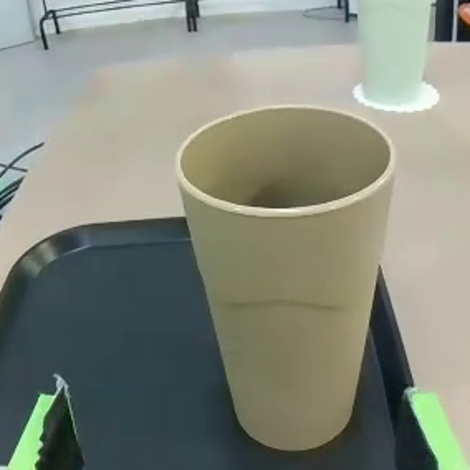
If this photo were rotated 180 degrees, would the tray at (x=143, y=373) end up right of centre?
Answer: yes
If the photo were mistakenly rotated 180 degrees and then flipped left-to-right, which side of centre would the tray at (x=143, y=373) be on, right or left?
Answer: left
